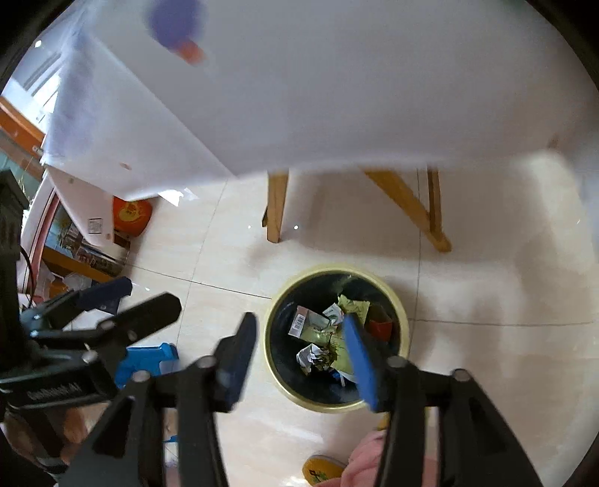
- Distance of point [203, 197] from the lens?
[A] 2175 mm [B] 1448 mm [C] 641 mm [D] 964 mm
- D
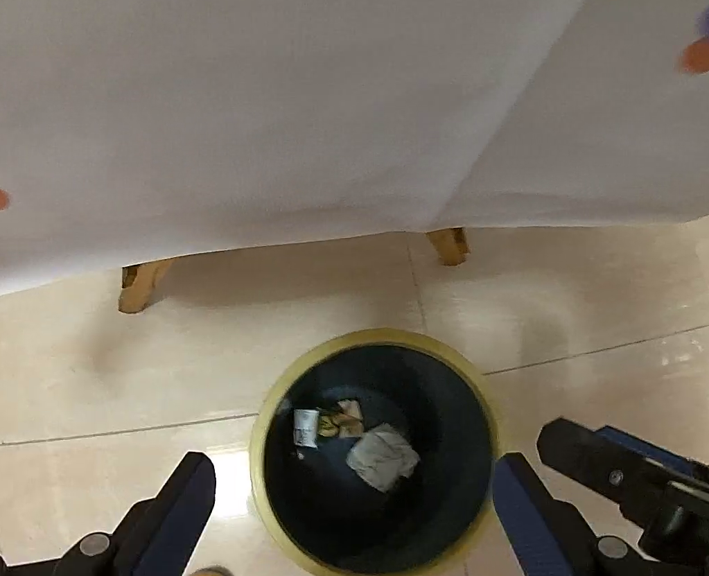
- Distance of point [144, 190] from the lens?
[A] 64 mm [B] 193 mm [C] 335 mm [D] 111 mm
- D
